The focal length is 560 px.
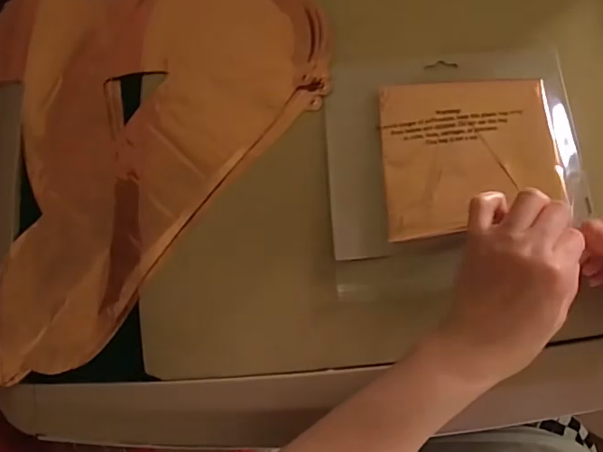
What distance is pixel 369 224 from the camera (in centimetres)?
41.5

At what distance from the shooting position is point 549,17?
426 millimetres

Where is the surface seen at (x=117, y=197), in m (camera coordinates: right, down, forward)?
(-0.162, -0.025, 0.463)

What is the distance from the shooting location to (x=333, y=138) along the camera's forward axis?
0.436 m

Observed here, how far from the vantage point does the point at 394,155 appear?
418 mm

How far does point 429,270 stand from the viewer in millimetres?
396

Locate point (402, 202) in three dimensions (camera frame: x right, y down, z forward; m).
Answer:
(0.075, -0.017, 0.405)

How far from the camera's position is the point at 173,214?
450 mm

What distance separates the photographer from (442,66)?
43.7cm

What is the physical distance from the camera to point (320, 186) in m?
0.431

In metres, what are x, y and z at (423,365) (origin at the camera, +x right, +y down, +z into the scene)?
(0.071, 0.083, 0.318)

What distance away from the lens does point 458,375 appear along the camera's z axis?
311mm
